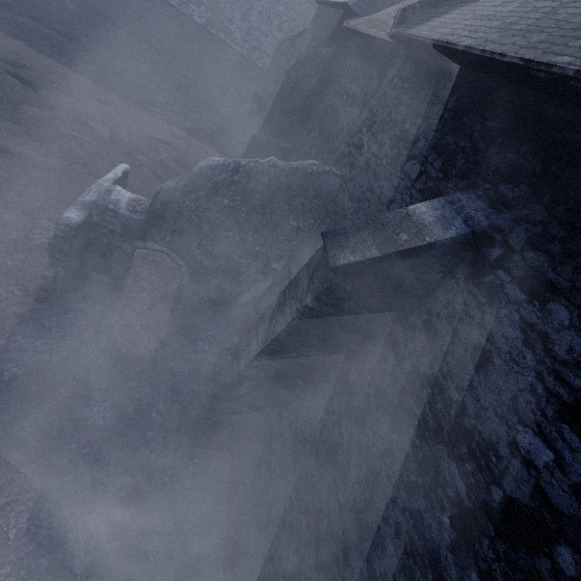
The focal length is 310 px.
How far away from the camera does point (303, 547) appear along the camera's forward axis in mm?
3440

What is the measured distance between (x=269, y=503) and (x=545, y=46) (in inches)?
233

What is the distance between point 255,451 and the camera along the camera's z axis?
5.19 meters

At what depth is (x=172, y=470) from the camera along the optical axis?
17.5 feet

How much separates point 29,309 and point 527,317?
7647 millimetres

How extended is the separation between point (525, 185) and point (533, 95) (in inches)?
39.5

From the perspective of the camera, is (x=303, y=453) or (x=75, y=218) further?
(x=75, y=218)

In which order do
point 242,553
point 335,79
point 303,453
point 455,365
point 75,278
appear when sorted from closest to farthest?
point 455,365 < point 303,453 < point 242,553 < point 75,278 < point 335,79

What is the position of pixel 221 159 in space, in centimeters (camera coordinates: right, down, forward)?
(-136, -257, 612)

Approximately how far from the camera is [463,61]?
3.67 meters

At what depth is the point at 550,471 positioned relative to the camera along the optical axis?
1883 millimetres

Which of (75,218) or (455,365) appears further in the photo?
(75,218)

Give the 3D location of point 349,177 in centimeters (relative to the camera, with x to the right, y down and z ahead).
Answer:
(110, -209, 579)

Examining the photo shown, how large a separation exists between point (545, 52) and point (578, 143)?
829 millimetres

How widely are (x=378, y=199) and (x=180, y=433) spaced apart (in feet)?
16.9

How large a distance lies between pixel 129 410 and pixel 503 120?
22.6ft

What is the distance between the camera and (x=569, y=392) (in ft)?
6.37

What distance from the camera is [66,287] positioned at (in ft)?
21.1

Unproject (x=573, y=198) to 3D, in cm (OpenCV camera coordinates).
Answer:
(213, -69, 233)

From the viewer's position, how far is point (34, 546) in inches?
155

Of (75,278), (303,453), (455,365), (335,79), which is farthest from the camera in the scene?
(335,79)

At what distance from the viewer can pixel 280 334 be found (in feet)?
12.0

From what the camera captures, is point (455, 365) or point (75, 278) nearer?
point (455, 365)
